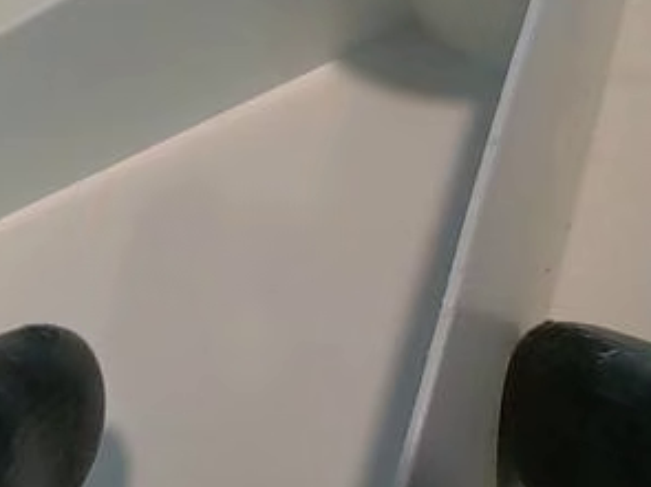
Give me the range from the camera to the surface at [210, 9]. Use centimeters. Roughly is fine. Reply in plain English.
Approximately 14 centimetres.

Which is closest to the camera between the surface at [561, 358] and the surface at [276, 426]? Reply in plain English.
The surface at [561, 358] is closest.

Estimate the real-world distance between the surface at [276, 426] and the surface at [561, 358]. Use centimeters. Roughly is fine. Reply in plain English.
My estimate is 5 centimetres.

